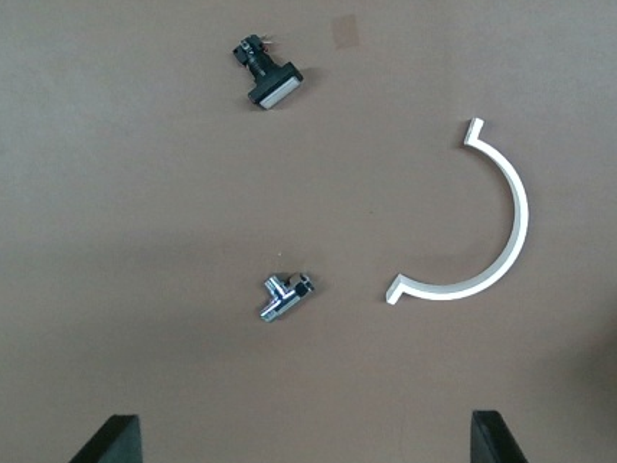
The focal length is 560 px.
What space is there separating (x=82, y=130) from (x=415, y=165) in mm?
328

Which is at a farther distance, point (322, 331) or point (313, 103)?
point (322, 331)

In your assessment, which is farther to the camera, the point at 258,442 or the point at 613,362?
the point at 258,442

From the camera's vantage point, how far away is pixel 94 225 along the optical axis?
1.888ft

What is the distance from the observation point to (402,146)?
1.734 feet

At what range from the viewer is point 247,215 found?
0.56 metres

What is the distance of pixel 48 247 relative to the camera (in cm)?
58.5

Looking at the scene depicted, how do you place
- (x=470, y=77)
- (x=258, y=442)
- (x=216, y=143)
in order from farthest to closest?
(x=258, y=442) > (x=216, y=143) > (x=470, y=77)

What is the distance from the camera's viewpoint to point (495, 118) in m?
0.52

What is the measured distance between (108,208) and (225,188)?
0.12 metres

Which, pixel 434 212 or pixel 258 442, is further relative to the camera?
pixel 258 442

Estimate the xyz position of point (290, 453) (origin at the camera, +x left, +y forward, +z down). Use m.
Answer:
(0.018, 0.595, 0.233)

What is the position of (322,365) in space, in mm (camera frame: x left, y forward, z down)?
(-15, 575, 136)

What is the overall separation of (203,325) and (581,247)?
384 mm

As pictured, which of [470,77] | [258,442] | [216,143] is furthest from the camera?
[258,442]

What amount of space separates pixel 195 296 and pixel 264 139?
0.17m

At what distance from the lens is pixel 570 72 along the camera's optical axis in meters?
0.50

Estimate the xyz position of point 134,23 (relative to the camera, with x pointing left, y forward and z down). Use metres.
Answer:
(0.165, 0.536, -0.198)

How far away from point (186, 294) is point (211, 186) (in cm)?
11.4

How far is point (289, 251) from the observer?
558 mm

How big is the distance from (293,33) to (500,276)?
0.31 meters

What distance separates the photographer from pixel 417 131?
0.53 m

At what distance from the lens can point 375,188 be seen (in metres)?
0.54
